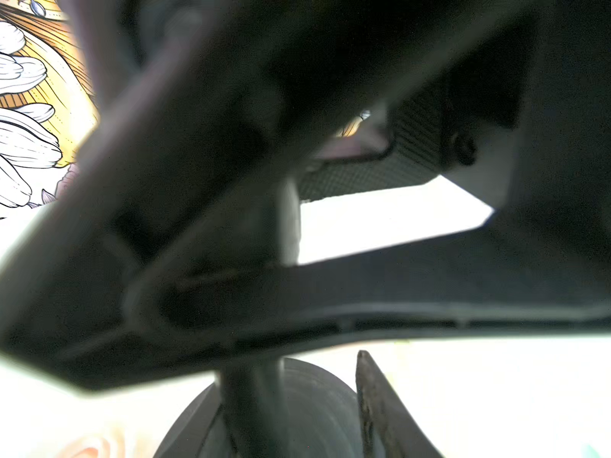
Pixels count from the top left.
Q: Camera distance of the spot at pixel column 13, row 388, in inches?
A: 5.9 inches.
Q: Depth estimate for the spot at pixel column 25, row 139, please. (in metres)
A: 0.337 metres.
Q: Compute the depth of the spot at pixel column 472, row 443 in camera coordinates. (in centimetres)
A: 13.6 centimetres.
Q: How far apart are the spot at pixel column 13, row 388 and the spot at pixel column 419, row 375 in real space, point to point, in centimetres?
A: 24.3 centimetres.
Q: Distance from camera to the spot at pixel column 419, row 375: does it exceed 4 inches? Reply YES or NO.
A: YES.
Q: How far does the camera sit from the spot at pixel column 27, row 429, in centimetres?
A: 13.5 centimetres.
